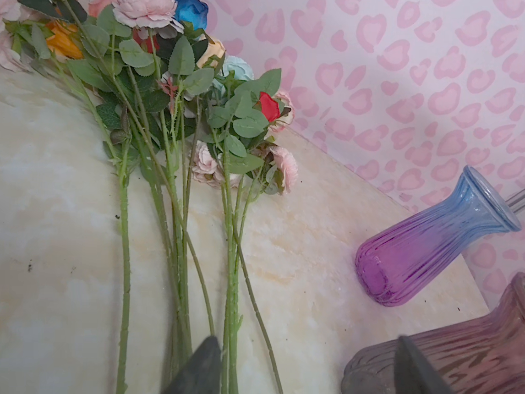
### Which way should the camera pan to bring the pink-grey vase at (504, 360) to the middle of the frame: right or left?
(1) left (2) right
2

### With x growing to the right, is centre_x minus the pink-grey vase's x less than zero?
(1) yes (2) no
1

### After a horizontal flip of the picture, would the pink rose at (284, 160) sit further to the left or right than the pink peony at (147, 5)?
(1) left (2) right
1

### If the gripper moved a little to the right in this view, would it get closer to the pink peony?
(1) no (2) yes
1

### After a quarter turn clockwise of the image, which of the pink peony or the pink-grey vase lies closer to the right edge?
(1) the pink peony (2) the pink-grey vase
1

### In standard image coordinates, where y grows downward, which of the pink-grey vase or the pink rose at (284, 160) has the smaller y value?
(1) the pink rose (2) the pink-grey vase
1

